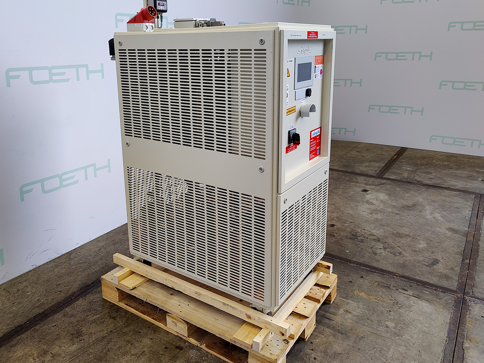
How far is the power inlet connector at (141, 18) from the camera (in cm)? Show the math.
Opposite edges: (127, 22), (154, 22)
True size ~ 14.1 cm
Apparent size = 154 - 127 = 27 px
Focal length ~ 370 px
Depth = focal length * true size / apparent size = 370 * 14.1 / 27 = 193.2 cm
